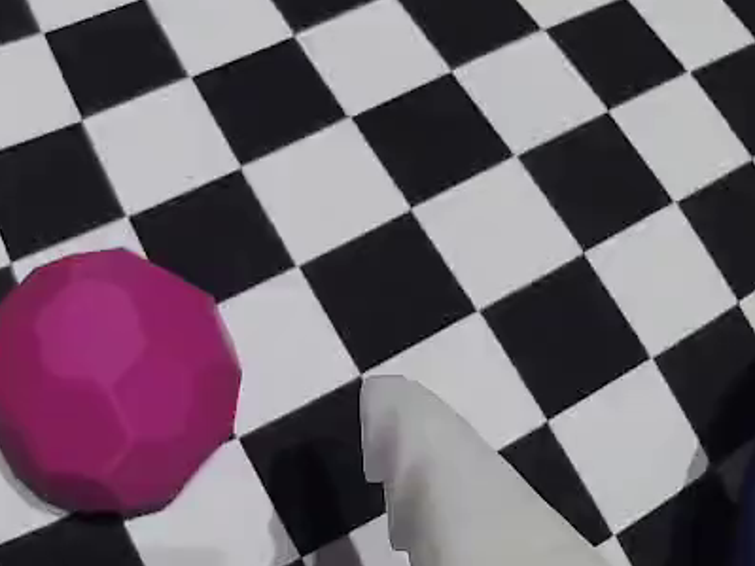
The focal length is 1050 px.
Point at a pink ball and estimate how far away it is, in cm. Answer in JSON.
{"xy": [112, 389], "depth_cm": 11.8}
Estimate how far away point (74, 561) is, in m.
0.138
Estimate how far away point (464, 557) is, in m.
0.080
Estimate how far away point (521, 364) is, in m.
0.149
